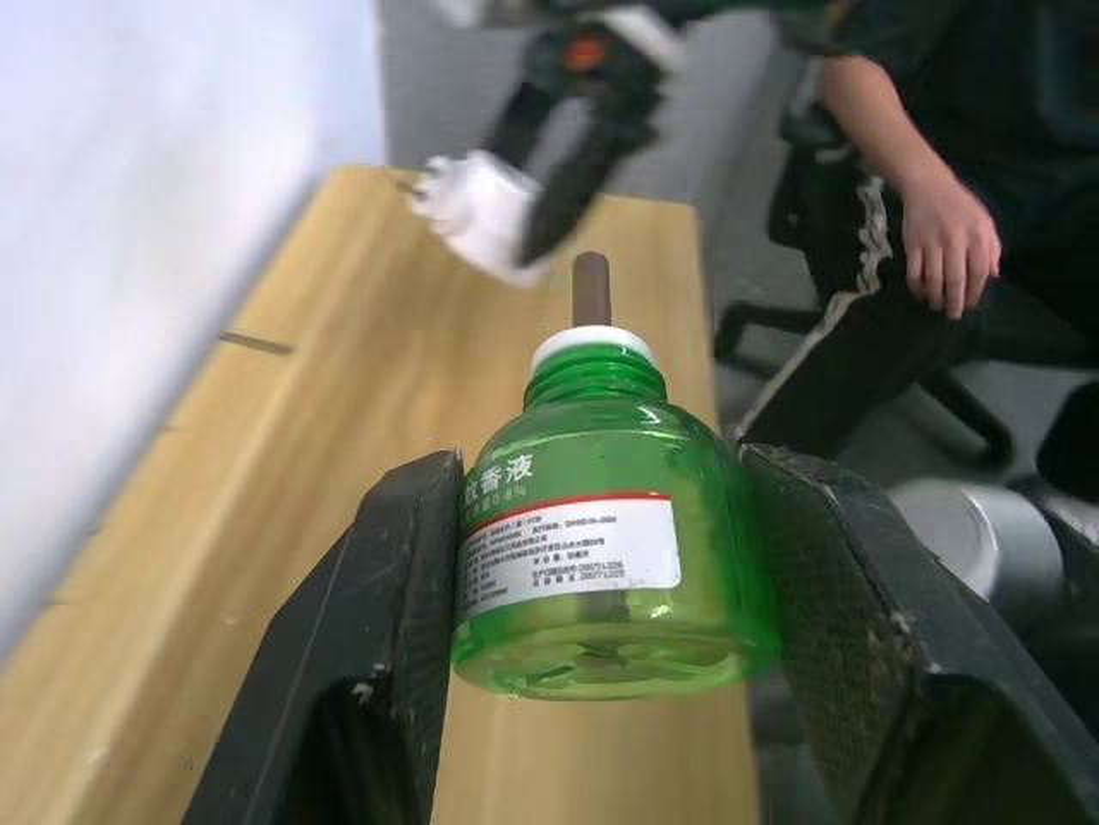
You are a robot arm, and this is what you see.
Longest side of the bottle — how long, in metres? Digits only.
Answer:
0.054
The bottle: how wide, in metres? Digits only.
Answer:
0.038
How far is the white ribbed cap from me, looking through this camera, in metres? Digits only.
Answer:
0.103
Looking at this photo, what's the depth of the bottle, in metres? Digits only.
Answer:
0.072
